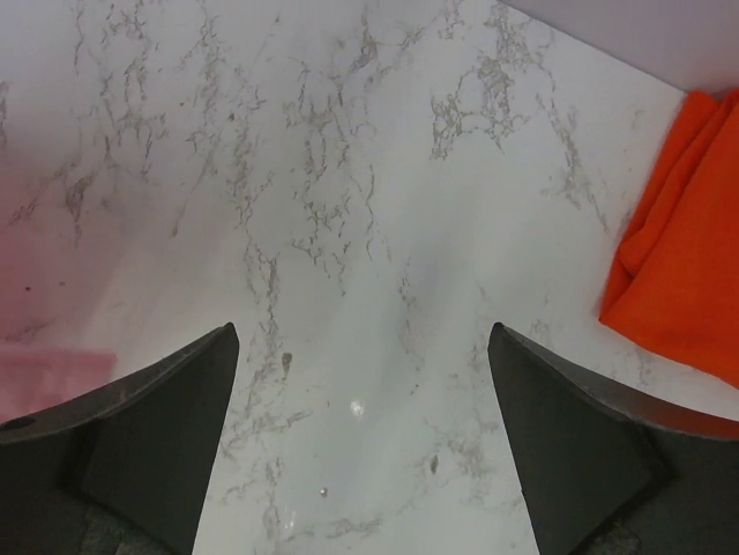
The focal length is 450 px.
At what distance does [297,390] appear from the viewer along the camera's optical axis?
0.318 metres

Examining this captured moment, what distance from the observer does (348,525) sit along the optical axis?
31.4cm

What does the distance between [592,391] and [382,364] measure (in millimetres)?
238

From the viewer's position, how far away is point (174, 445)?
0.103m

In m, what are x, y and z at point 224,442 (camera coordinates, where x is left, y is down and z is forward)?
(0.099, 0.114, 0.312)

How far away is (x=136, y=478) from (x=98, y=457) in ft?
0.049

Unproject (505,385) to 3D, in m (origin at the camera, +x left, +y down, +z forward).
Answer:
(-0.042, 0.033, 0.137)

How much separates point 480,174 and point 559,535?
278 millimetres

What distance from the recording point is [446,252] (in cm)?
33.3

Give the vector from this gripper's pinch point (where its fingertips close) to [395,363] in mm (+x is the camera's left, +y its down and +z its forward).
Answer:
(-22, 40, 175)

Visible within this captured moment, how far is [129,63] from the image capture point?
324 millimetres

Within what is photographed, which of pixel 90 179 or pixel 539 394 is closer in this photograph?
pixel 539 394

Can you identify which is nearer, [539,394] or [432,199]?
[539,394]

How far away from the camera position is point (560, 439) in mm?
98

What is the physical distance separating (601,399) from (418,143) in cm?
27.8

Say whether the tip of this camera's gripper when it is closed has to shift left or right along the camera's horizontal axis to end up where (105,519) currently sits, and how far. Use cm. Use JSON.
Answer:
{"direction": "left", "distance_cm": 4.3}

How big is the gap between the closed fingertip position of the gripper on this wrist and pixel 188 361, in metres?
0.056

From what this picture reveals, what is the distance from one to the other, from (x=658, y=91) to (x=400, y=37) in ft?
0.688

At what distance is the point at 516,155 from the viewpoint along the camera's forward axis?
0.342m

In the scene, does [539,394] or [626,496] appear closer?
[626,496]

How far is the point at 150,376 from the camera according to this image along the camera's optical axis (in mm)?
102

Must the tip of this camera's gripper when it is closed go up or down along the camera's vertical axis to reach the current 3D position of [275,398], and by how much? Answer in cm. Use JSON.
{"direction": "down", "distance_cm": 6.3}

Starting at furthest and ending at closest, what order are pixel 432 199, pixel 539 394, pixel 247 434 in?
pixel 432 199
pixel 247 434
pixel 539 394

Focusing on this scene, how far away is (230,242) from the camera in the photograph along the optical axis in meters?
0.321

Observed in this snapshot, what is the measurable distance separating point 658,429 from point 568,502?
3.5 cm

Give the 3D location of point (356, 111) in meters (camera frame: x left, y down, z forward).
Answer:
(0.008, -0.124, 0.334)

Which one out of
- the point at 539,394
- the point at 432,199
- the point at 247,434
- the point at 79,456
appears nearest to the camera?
the point at 79,456
